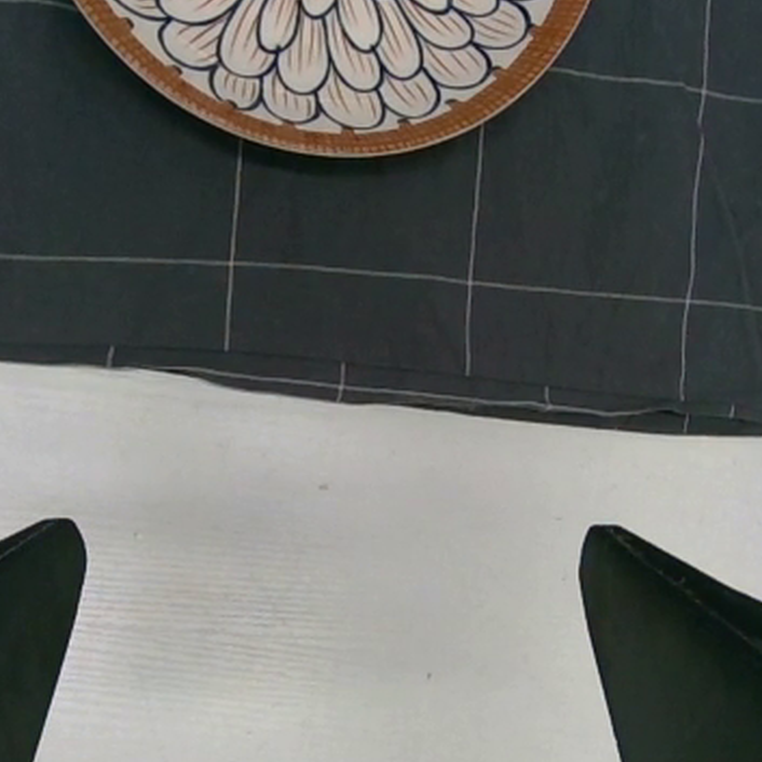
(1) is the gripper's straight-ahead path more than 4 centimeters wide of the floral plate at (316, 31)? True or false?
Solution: false
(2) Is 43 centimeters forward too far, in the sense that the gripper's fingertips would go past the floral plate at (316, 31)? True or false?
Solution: true
